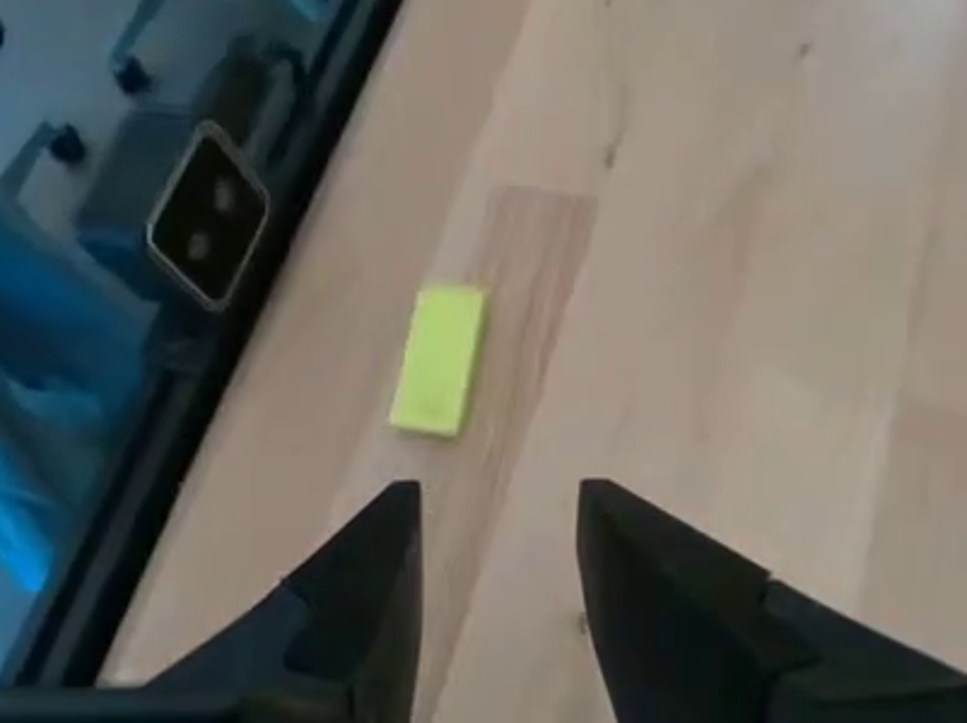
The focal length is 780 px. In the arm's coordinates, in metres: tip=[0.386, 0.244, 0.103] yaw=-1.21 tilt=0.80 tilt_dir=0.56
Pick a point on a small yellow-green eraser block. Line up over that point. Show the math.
Small yellow-green eraser block: at (452, 304)
Spot straight below the gripper: (557, 625)
Offset right in the picture: about -0.026 m
Offset up in the picture: about 0.095 m
Picture right, in the arm's axes = (cos(yaw), sin(yaw)) = (cos(-1.21), sin(-1.21)) = (0.353, -0.936)
Picture up, in the arm's axes = (-sin(yaw), cos(yaw)) = (0.936, 0.353)
Move = offset right * picture right + offset up * picture up = -0.026 * (0.353, -0.936) + 0.095 * (0.936, 0.353) = (0.080, 0.058) m
Target = tip + move = (0.386, 0.244) + (0.080, 0.058) = (0.466, 0.302) m
Length of the move = sqrt(0.080^2 + 0.058^2) = 0.099 m
Lined up to begin with (within 0.02 m)? 0.099 >= 0.02, so no
